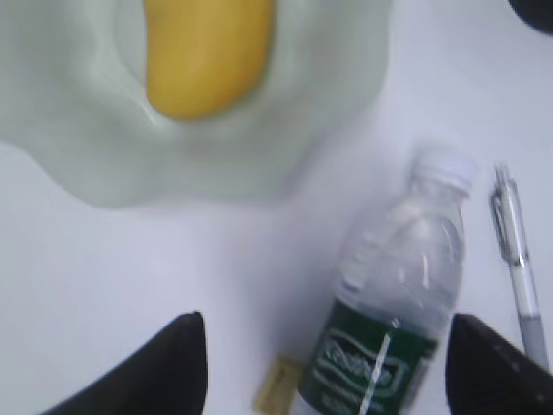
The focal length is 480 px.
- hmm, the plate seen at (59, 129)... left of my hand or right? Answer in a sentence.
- The plate seen at (59, 129) is positioned to the gripper's left.
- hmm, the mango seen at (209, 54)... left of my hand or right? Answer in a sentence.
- The mango seen at (209, 54) is positioned to the gripper's left.
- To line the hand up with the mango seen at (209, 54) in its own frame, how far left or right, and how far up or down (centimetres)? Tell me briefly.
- Go 5.4 centimetres to the left and 6.2 centimetres up.
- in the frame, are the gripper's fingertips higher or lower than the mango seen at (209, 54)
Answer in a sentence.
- The gripper's fingertips are lower in the frame.
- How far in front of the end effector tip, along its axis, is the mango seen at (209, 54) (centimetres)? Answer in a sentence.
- Along the gripper's pointing direction, the mango seen at (209, 54) lies ahead of the fingertips by 14.3 centimetres.
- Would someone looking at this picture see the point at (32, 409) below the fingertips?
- Yes.
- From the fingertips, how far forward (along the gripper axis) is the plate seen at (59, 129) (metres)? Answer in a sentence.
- Ignoring sideways offset, the plate seen at (59, 129) is ahead of the fingertips along the gripper's axis by 0.138 metres.
